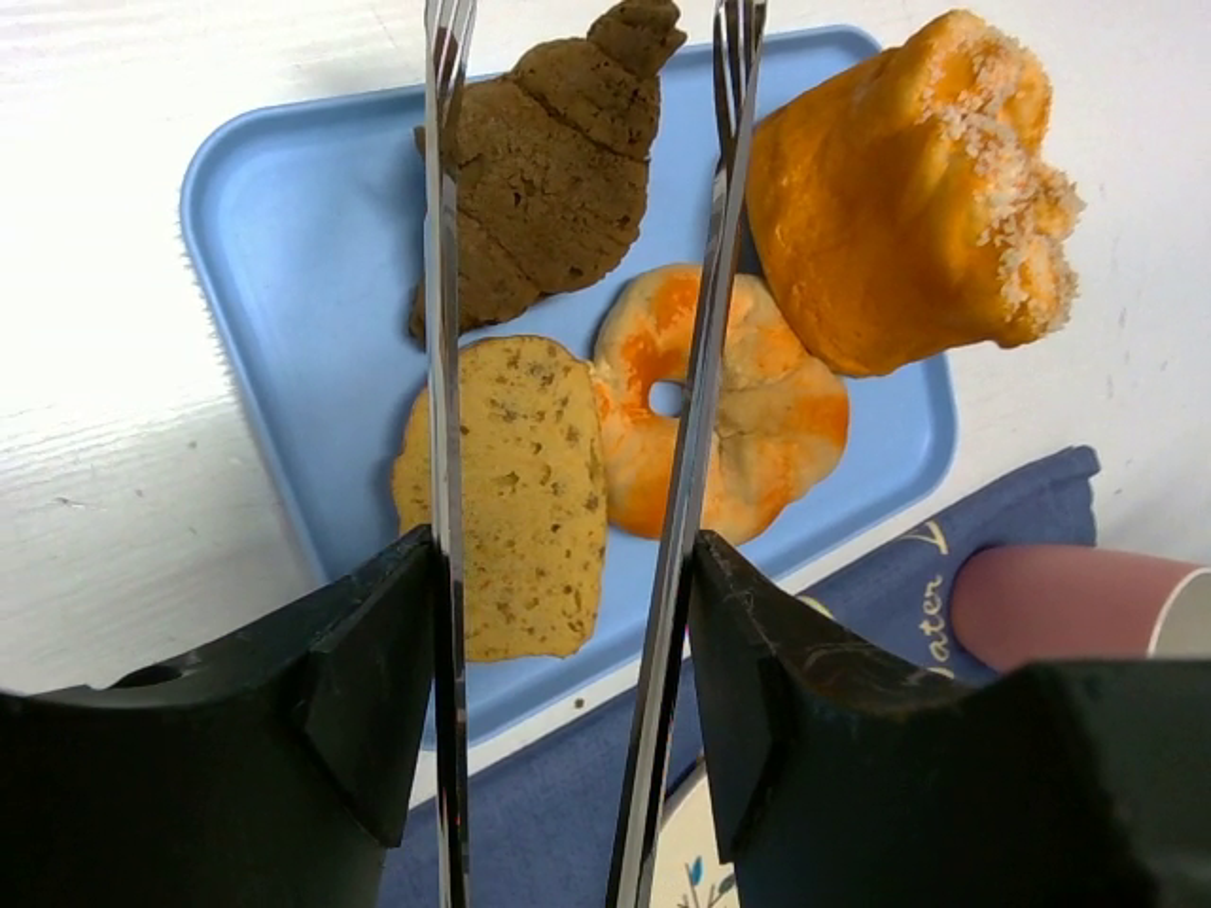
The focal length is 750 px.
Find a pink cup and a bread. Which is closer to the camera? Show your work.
Pink cup: pixel (1028, 604), depth ≈ 36.0 cm
Bread: pixel (532, 436), depth ≈ 25.3 cm
Comparison: 25.3 < 36.0
Closer to the camera: bread
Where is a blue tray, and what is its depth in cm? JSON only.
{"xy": [305, 193], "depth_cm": 23.3}
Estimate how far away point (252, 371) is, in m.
0.228
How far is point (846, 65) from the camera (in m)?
0.330
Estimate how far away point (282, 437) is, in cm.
23.5
